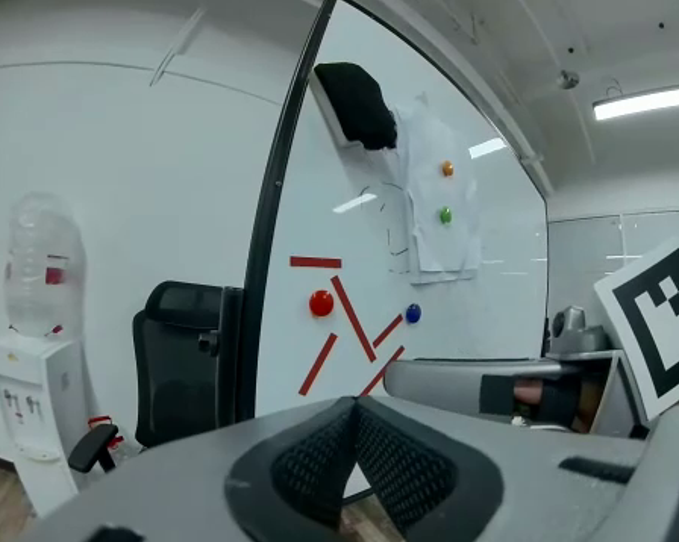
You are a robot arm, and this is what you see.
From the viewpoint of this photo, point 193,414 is 18.4 cm away.
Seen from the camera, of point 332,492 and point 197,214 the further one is point 197,214.
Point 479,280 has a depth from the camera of 44.8 cm.
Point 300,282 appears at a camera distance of 24.7 cm.
